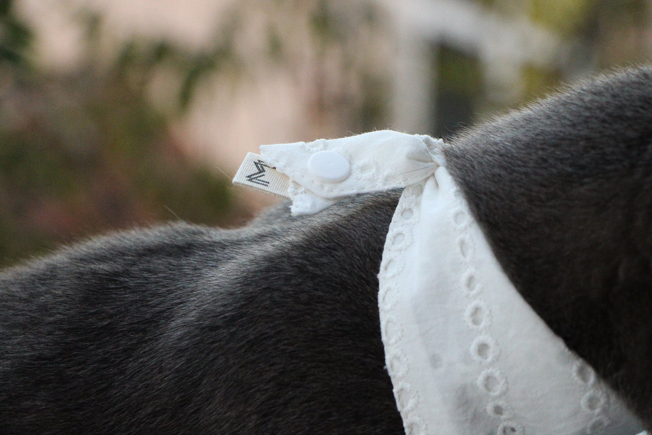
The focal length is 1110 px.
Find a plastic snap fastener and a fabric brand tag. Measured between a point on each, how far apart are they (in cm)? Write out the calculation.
Plastic snap fastener: pixel (328, 166), depth ≈ 30.3 cm
Fabric brand tag: pixel (261, 176), depth ≈ 31.0 cm
Difference in the image plane ≈ 1.9 cm
Depth difference = 31.0 − 30.3 = 0.7 cm
Straight-line distance = √(difference in the image plane² + depth difference²) = √(1.9² + 0.7²) = 2.0 cm
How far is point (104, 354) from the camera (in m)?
0.301
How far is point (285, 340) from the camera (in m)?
0.287
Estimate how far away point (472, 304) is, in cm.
27.3
